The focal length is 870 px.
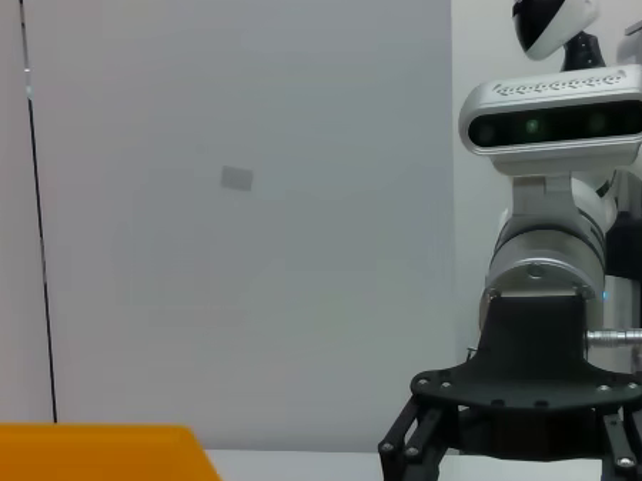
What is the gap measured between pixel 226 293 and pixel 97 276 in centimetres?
12.9

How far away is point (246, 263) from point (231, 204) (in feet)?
0.19

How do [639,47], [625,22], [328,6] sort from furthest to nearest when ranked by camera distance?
1. [625,22]
2. [639,47]
3. [328,6]

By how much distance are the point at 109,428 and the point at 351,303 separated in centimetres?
34.6

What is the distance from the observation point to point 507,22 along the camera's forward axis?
249.3cm

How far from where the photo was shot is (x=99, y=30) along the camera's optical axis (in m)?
0.82

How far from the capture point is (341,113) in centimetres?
81.0

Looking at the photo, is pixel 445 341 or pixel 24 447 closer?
pixel 24 447

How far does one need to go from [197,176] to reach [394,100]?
0.20m

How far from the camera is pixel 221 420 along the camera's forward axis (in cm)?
85.4

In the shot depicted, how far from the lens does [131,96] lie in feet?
2.70

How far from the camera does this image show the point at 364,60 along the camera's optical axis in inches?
31.60

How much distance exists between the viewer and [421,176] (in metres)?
0.81

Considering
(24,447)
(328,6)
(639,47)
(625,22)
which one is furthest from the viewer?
(625,22)

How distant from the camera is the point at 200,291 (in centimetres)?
84.1

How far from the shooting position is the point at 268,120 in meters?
0.82

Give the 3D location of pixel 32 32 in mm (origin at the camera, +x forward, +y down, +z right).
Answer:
(822, -197, -273)

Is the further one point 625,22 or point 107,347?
point 625,22

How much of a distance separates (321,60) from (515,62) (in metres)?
1.81

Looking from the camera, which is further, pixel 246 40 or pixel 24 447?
pixel 246 40

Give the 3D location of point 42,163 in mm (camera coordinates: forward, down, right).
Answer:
(838, -75, -271)

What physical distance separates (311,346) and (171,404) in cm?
15.4

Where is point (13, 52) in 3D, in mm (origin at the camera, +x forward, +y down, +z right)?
(813, -177, -288)
